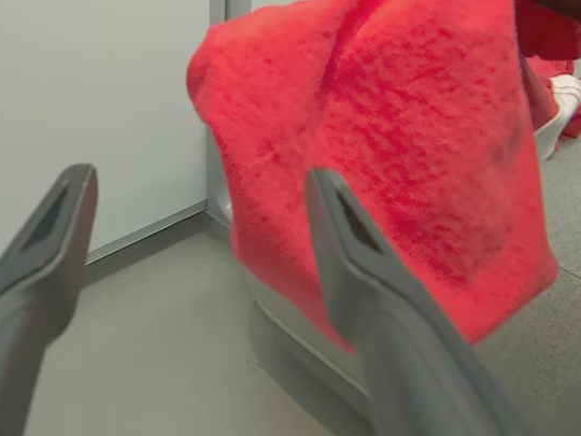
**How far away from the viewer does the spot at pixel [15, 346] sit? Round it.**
7 cm

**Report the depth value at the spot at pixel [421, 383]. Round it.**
8 cm

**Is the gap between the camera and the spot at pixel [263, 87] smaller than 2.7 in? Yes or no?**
No

